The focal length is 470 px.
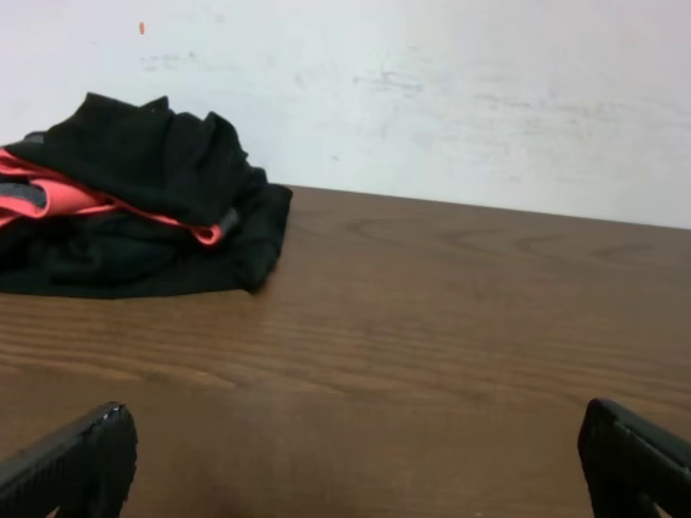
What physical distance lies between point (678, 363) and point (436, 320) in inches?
8.48

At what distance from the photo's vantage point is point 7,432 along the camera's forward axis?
268 millimetres

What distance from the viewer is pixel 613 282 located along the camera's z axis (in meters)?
0.512

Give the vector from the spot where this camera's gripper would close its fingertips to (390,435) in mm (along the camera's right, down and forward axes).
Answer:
(30, 80, 206)

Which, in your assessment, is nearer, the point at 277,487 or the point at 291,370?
the point at 277,487

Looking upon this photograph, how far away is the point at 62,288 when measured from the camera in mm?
368

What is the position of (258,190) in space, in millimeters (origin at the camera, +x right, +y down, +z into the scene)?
(-88, -70, 477)

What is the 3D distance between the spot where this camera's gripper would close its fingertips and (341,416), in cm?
22.5

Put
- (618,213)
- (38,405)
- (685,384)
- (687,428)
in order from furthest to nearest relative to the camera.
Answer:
(618,213) > (685,384) > (687,428) > (38,405)

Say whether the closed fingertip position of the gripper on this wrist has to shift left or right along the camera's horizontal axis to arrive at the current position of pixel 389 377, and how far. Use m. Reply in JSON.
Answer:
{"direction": "right", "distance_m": 0.033}

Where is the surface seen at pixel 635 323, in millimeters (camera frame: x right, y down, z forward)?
(282, 62, 448)

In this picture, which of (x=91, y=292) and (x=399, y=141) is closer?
(x=91, y=292)

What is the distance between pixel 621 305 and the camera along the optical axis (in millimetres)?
473

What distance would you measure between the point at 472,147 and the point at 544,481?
422mm

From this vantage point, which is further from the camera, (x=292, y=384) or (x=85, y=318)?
(x=85, y=318)

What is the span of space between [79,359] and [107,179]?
129 mm

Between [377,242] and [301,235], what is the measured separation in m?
0.084

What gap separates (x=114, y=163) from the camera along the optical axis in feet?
1.152

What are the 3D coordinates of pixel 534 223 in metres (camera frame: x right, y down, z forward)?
(0.251, -0.047, 0.618)

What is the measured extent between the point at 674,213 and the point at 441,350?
502 mm

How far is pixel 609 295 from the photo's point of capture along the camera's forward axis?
0.487m

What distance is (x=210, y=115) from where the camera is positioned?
45.8 cm

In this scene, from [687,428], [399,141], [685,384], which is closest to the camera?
[687,428]

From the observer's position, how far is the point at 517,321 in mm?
425

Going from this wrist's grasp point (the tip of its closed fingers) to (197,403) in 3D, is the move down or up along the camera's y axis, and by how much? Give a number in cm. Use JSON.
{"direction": "down", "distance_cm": 6.0}

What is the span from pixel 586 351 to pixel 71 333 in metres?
0.414

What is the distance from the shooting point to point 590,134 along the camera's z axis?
1.953 ft
